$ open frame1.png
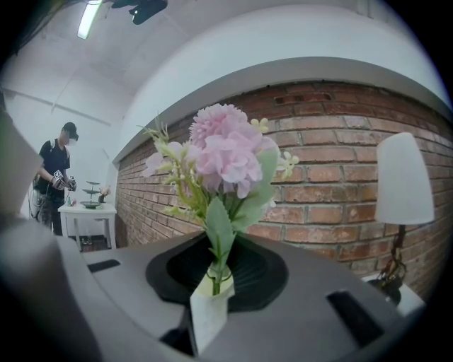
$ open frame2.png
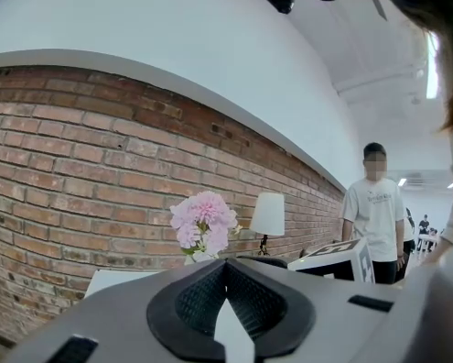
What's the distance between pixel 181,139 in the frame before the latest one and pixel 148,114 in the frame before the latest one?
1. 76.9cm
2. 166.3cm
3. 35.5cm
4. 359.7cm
3.
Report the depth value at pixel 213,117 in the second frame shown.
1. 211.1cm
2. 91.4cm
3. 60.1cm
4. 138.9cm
3.
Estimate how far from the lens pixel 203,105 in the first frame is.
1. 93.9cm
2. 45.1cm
2.
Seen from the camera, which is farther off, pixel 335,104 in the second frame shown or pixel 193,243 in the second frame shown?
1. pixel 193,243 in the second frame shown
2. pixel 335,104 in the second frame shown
2.
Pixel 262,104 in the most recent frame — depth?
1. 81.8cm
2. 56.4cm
2.
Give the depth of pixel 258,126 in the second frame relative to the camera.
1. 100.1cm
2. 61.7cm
2.
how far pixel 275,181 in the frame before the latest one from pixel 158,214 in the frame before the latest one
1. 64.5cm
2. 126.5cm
1.
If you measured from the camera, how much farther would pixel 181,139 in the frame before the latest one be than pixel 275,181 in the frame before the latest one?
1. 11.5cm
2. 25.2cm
2.
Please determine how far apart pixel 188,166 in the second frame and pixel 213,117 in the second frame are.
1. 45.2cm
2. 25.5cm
2.
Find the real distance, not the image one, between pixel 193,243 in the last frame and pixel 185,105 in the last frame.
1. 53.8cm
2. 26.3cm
1.
